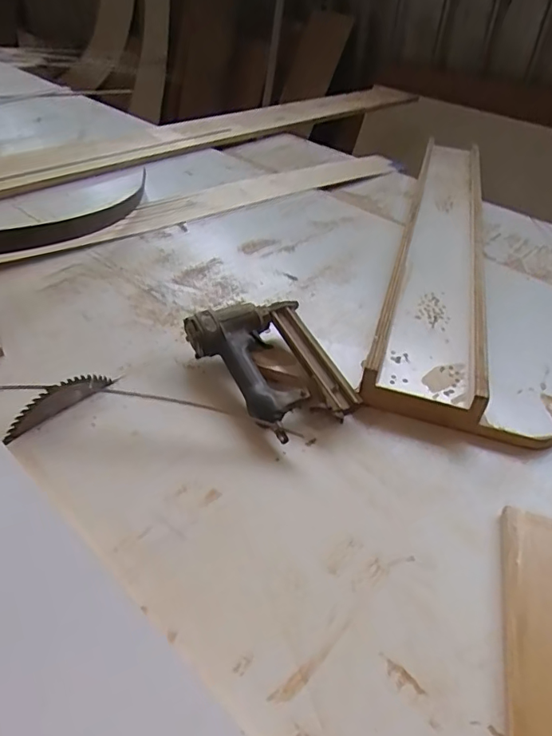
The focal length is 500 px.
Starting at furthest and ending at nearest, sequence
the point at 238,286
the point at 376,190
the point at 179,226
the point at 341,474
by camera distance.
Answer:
the point at 376,190 > the point at 179,226 > the point at 238,286 > the point at 341,474

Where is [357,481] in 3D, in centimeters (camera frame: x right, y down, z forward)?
(9.4, 13.1, 57.9)

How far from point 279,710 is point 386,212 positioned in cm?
104.1

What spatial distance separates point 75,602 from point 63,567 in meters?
0.041

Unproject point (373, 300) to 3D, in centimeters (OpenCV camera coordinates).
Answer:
(16.7, -11.5, 86.2)

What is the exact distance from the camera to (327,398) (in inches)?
24.92

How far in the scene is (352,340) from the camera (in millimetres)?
769

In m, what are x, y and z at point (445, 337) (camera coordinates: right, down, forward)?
(0.256, -0.046, 0.763)

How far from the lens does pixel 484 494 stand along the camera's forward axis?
22.73 inches

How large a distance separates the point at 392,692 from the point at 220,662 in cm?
14.9

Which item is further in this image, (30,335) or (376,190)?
(376,190)

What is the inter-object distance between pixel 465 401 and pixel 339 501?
0.220 metres

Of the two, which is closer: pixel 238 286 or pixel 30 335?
pixel 30 335

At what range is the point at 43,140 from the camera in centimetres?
132.1

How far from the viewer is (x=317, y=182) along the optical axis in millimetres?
1273

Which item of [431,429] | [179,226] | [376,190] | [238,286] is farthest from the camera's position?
[376,190]

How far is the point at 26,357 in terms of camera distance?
27.88 inches

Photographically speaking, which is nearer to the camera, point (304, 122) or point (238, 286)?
point (238, 286)

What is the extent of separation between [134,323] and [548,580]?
2.066 ft

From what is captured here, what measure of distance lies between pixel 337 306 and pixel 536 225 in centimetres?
63.7

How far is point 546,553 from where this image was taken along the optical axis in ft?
1.676

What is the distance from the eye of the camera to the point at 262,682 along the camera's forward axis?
426 millimetres

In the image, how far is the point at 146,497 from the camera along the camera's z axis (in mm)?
559
